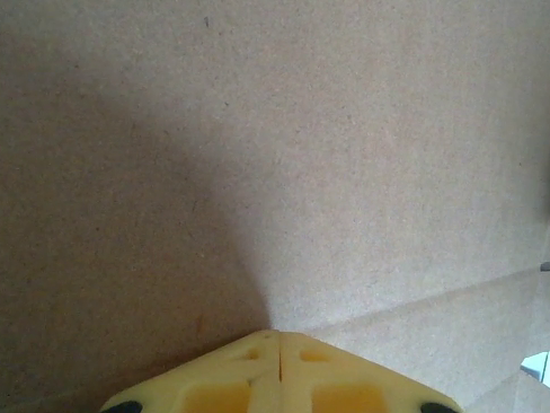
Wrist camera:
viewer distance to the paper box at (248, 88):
3 inches
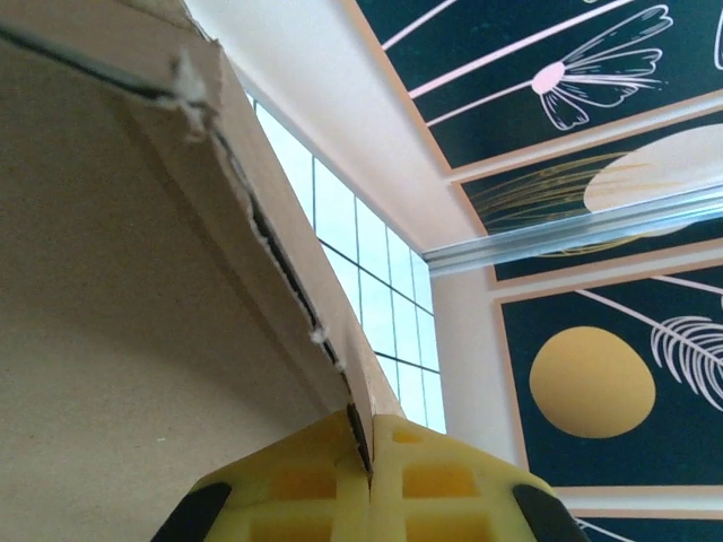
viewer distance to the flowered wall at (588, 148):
23 inches
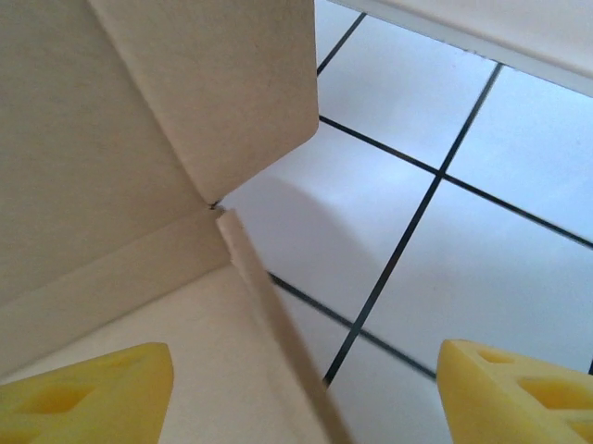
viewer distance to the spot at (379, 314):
7 inches
